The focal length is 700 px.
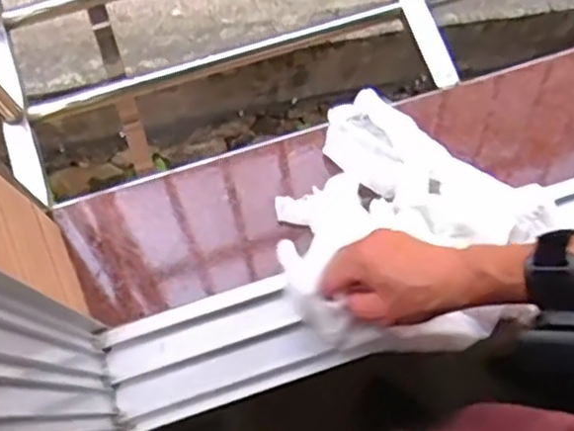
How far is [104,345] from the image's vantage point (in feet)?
2.02

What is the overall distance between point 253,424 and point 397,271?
0.70 m

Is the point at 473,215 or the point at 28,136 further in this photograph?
the point at 28,136

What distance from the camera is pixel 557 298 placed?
45.7 centimetres

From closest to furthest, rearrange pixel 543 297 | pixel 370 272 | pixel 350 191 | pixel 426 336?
pixel 543 297 < pixel 370 272 < pixel 426 336 < pixel 350 191

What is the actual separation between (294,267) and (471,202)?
0.17 meters

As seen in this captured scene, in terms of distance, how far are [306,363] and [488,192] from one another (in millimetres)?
226

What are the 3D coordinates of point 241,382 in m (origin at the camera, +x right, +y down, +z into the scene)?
(-0.040, 0.148, 0.618)

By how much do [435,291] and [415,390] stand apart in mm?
667

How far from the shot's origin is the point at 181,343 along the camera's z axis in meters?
0.62

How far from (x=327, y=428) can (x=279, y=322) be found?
594 millimetres

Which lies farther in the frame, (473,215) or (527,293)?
(473,215)

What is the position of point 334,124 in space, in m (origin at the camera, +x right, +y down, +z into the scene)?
(0.050, -0.096, 0.729)

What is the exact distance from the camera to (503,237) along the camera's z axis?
0.62m

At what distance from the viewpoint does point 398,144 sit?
695mm

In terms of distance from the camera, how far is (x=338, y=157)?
703 mm

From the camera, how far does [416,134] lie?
68.3 centimetres

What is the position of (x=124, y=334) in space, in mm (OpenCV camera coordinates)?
(-146, 107, 623)

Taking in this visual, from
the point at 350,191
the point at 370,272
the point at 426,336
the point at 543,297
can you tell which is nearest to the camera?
the point at 543,297

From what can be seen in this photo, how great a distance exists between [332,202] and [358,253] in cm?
14.9

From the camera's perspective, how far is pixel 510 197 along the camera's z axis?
0.63 metres

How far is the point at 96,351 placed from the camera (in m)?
0.60

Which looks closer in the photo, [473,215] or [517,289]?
[517,289]
